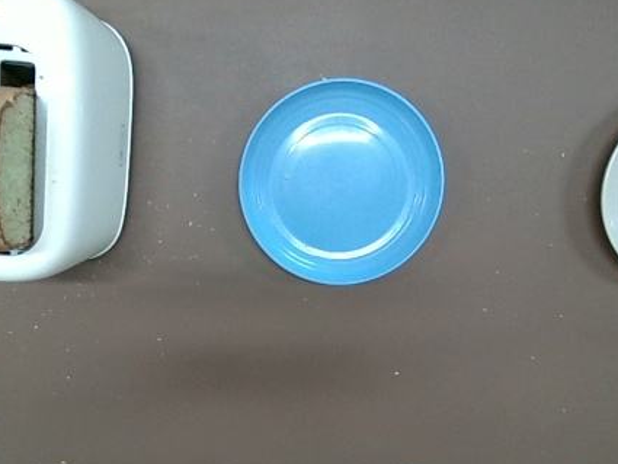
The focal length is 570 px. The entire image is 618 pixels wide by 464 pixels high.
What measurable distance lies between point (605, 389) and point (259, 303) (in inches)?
15.31

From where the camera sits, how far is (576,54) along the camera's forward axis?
577 millimetres

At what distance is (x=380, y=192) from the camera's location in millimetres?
572

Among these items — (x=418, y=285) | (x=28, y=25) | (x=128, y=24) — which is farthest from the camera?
(x=418, y=285)

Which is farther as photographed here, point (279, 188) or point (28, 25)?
point (279, 188)

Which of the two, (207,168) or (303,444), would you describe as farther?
(303,444)

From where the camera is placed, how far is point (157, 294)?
57.5 centimetres

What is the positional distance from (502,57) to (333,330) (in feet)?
1.045

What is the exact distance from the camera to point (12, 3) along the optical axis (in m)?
0.382

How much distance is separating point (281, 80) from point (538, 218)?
0.972 ft

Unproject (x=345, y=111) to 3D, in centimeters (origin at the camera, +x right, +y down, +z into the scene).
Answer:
(3.4, -11.6, 55.6)

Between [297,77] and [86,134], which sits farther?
[297,77]

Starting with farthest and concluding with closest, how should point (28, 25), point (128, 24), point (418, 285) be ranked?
point (418, 285) → point (128, 24) → point (28, 25)

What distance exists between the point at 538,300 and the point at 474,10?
0.299 m

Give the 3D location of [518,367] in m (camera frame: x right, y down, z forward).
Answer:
(0.225, 0.146, 0.614)

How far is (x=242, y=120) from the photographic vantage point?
561 mm

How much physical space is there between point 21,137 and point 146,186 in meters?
0.196

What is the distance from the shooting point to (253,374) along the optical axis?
0.593m

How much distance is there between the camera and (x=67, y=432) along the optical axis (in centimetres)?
58.6

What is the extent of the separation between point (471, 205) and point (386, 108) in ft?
0.440

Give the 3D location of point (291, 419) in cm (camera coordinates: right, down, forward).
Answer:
(-1.9, 20.5, 60.3)

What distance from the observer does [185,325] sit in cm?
58.1

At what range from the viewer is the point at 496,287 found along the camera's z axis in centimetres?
60.1
